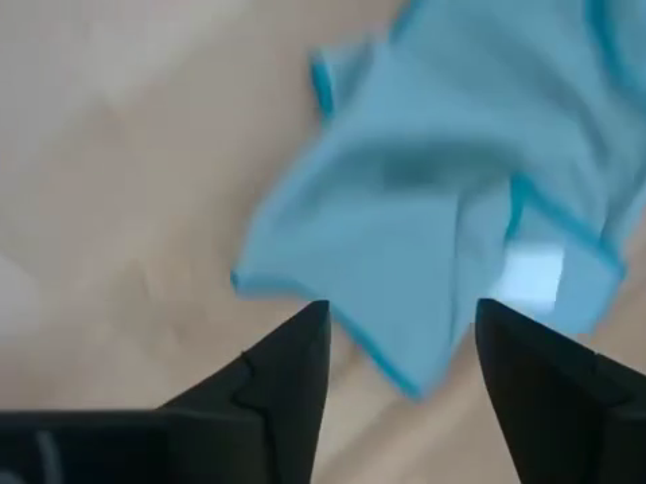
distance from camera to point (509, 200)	24.1 centimeters
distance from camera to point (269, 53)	23.5 centimeters
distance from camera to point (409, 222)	24.1 centimeters
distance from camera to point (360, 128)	24.4 centimeters
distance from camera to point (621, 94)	26.0 centimeters
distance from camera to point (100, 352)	25.2 centimeters
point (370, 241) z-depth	25.0 centimeters
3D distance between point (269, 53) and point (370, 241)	11.5 centimeters
